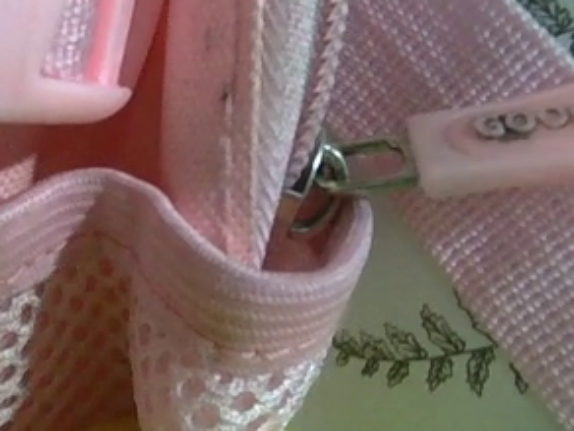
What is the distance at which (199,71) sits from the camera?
0.070 m

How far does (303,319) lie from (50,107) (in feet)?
0.097

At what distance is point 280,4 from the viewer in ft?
0.227

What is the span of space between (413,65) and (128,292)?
0.139 feet

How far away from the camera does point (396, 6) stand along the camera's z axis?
9.1 cm

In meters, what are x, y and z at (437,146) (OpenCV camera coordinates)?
(0.016, -0.008, 0.087)

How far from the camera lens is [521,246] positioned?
9.0cm

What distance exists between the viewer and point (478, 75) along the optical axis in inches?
3.50

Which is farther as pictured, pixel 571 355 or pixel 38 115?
pixel 571 355

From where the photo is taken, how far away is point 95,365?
0.082m

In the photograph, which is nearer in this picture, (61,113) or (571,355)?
(61,113)

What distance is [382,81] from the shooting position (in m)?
0.093

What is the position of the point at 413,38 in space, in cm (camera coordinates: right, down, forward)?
(1.5, -2.1, 9.1)

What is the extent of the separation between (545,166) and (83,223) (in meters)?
0.047

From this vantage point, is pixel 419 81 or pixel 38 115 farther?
pixel 419 81

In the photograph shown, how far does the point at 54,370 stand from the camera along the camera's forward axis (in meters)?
0.081

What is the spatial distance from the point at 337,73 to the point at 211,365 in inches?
1.65

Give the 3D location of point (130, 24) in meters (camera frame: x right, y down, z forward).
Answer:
(-0.015, -0.018, 0.070)

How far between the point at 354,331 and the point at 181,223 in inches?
1.55

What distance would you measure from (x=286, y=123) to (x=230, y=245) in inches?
0.49

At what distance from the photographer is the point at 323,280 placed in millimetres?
71
